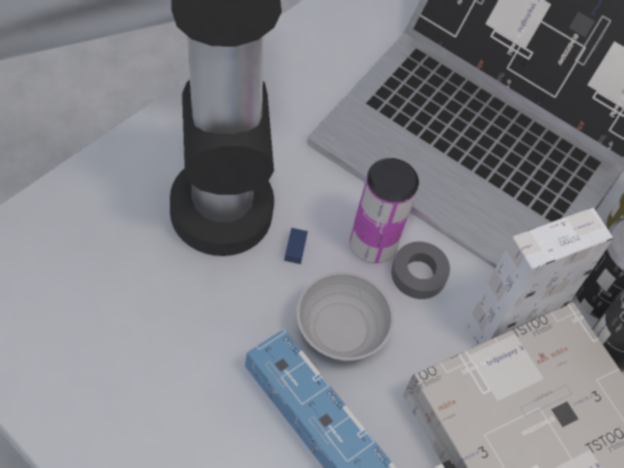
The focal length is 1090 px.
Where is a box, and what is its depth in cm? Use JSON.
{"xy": [539, 273], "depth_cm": 100.8}
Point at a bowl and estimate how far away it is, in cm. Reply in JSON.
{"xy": [345, 316], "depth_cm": 114.7}
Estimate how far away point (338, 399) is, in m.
1.064
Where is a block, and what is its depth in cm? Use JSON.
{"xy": [295, 246], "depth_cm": 117.3}
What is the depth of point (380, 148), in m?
1.253
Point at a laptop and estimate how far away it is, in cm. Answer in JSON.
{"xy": [492, 114], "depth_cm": 129.5}
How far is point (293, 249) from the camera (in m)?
1.171
